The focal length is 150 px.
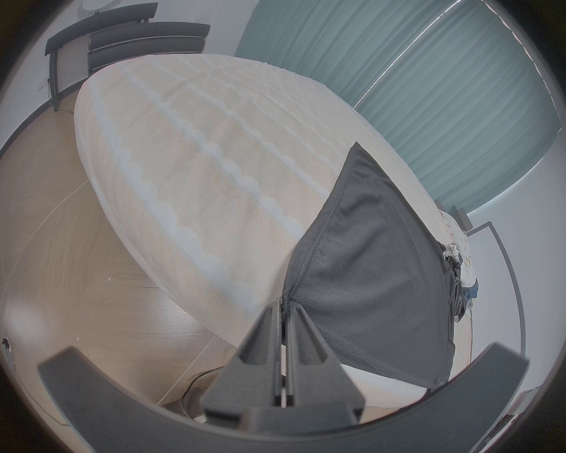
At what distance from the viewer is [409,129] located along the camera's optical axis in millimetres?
1021

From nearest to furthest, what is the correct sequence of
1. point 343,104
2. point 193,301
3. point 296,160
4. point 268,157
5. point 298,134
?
point 193,301, point 268,157, point 296,160, point 298,134, point 343,104

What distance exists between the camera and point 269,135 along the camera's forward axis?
20.1cm

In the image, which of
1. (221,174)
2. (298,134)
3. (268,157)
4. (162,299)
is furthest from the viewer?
(162,299)

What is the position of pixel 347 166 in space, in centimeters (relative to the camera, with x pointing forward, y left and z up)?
(26.5, -12.3, 11.4)

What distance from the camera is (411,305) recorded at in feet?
0.609

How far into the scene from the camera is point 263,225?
13.1 centimetres

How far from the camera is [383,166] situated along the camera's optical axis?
1.432 ft

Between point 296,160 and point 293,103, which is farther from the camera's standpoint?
point 293,103

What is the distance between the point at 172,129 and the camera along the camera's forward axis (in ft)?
0.418

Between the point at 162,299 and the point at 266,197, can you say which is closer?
the point at 266,197

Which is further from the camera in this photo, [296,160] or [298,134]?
[298,134]

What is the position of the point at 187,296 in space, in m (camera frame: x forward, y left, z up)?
(0.105, 0.076, -0.056)

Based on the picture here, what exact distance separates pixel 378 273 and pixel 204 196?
21.8cm

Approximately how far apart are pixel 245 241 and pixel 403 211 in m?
0.391

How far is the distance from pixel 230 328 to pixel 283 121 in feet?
1.006

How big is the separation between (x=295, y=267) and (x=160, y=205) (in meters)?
0.121

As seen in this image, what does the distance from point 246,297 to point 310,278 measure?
0.057 metres

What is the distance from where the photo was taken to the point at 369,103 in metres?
1.082

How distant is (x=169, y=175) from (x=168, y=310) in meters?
0.460

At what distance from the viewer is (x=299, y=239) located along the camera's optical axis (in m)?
0.142

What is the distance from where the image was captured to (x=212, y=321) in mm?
109

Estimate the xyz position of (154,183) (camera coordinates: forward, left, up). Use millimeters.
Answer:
(102, 106, 36)
